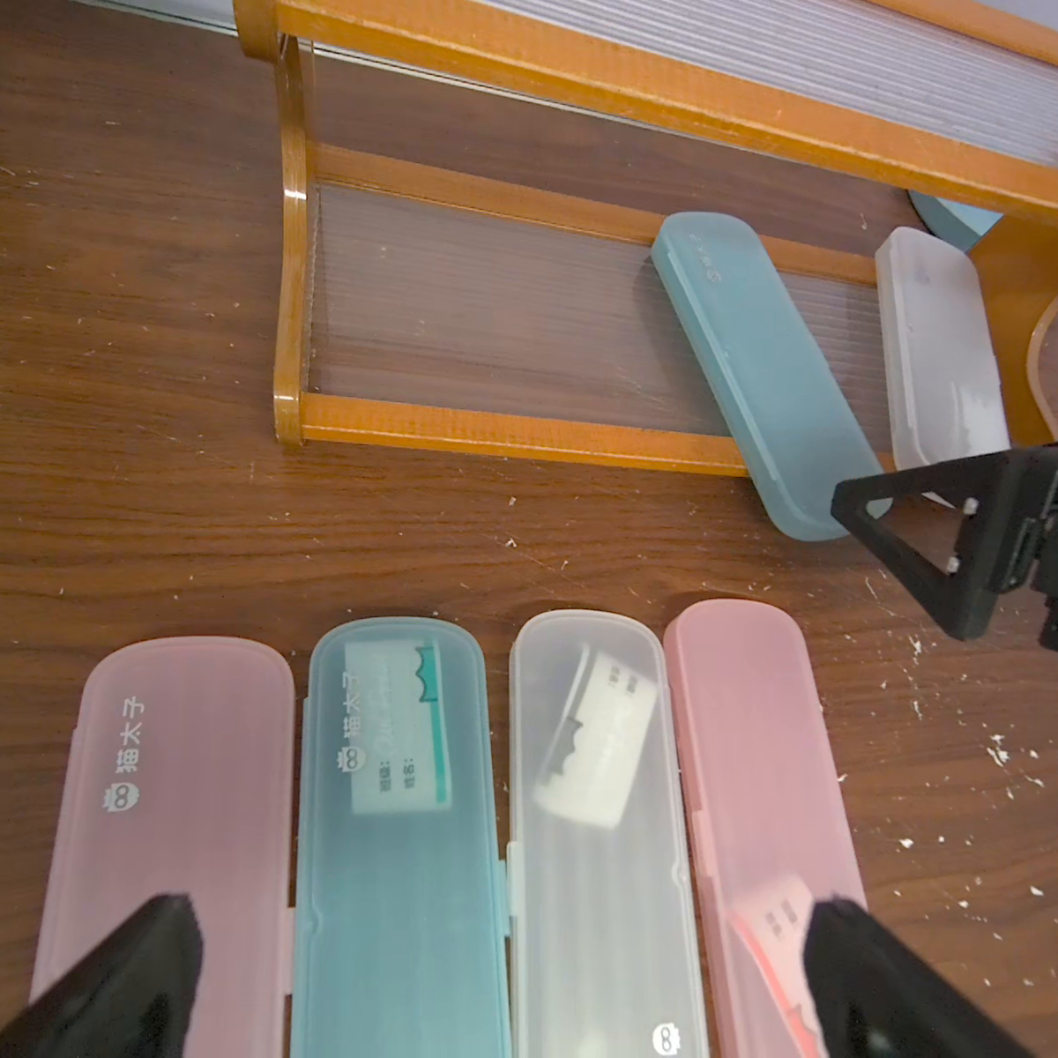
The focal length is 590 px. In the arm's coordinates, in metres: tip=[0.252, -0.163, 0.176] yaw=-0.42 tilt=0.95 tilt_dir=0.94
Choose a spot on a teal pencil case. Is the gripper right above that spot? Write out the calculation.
Teal pencil case: pixel (398, 868)
Going straight down, the gripper lands at: (410, 896)
Gap right in the image: about -0.006 m
Gap up in the image: about 0.008 m
Image right, in the arm's axes = (cos(yaw), sin(yaw)) = (cos(-0.42), sin(-0.42)) = (0.913, -0.408)
Image up, in the arm's axes = (-sin(yaw), cos(yaw)) = (0.408, 0.913)
Move = gap right * image right + gap up * image up = -0.006 * (0.913, -0.408) + 0.008 * (0.408, 0.913) = (-0.002, 0.010) m
Goal = tip + move = (0.252, -0.163) + (-0.002, 0.010) = (0.250, -0.153) m
Distance to move = sqrt((-0.002)^2 + 0.010^2) = 0.010 m
Lined up (within 0.02 m)? 0.010 < 0.02, so yes
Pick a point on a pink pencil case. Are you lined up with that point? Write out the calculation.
Pink pencil case: pixel (763, 795)
Going straight down, the gripper lands at: (410, 896)
Gap right in the image: about 0.154 m
Gap up in the image: about 0.037 m
Image right, in the arm's axes = (cos(yaw), sin(yaw)) = (cos(-0.42), sin(-0.42)) = (0.913, -0.408)
Image up, in the arm's axes = (-sin(yaw), cos(yaw)) = (0.408, 0.913)
Move = gap right * image right + gap up * image up = 0.154 * (0.913, -0.408) + 0.037 * (0.408, 0.913) = (0.156, -0.029) m
Goal = tip + move = (0.252, -0.163) + (0.156, -0.029) = (0.408, -0.192) m
Distance to move = sqrt(0.156^2 + (-0.029)^2) = 0.159 m
Lined up (within 0.02 m)? 0.159 >= 0.02, so no
